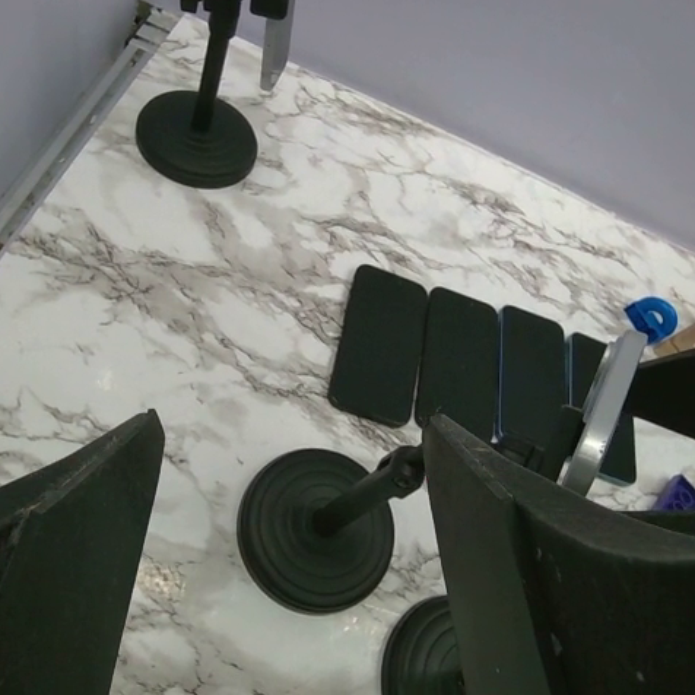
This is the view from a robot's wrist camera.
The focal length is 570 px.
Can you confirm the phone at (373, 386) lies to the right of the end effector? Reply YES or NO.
YES
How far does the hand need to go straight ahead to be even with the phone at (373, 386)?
7.9 inches in the pointing direction.
